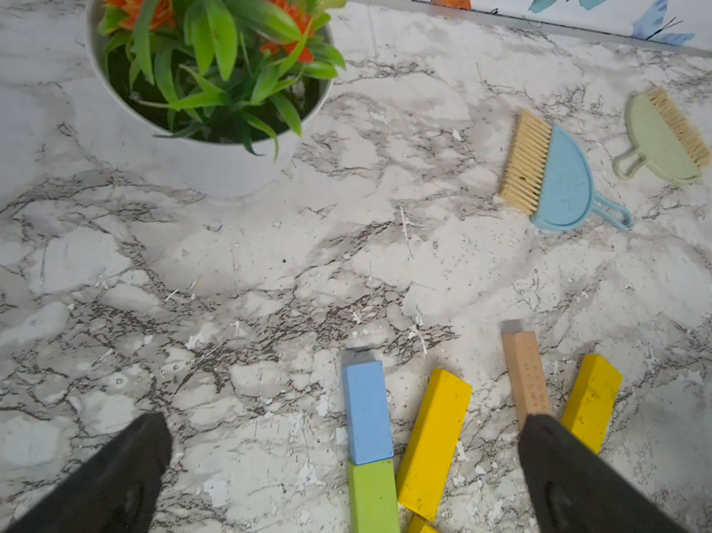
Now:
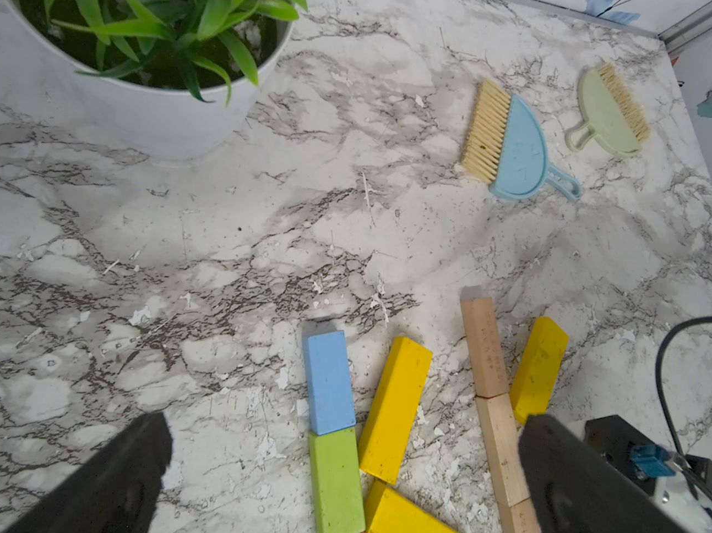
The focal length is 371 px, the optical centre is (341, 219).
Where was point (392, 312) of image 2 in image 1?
[430, 344]
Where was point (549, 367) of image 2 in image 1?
[600, 408]
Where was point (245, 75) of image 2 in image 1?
[290, 127]
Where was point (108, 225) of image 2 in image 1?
[170, 257]
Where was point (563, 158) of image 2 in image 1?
[611, 187]
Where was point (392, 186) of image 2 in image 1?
[429, 219]
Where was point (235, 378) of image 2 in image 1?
[278, 403]
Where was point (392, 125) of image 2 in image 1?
[430, 159]
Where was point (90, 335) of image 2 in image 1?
[152, 357]
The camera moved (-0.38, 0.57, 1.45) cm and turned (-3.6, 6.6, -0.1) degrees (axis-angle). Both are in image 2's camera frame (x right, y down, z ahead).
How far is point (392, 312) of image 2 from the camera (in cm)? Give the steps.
In image 1: (430, 344)
Lens distortion: small, but non-square pixels can throw off triangulation
Depth by eye ≈ 30.4 cm
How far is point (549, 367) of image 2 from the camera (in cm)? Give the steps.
In image 1: (600, 408)
Lens distortion: small, but non-square pixels can throw off triangulation
Depth by eye ≈ 33.5 cm
